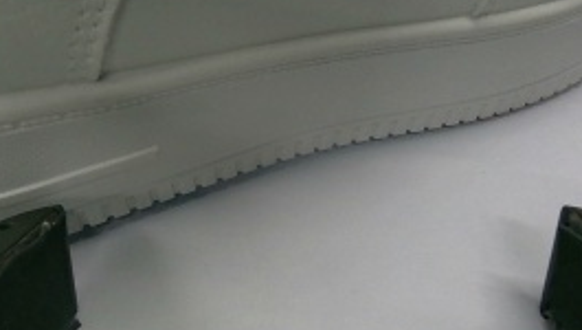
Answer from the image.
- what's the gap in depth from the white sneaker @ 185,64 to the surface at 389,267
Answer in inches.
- ~0.9 inches.
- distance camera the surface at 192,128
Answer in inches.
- ~3.7 inches.
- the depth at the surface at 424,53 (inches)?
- ~4.1 inches.
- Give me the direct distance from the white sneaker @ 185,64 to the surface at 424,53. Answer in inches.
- ~2.1 inches.
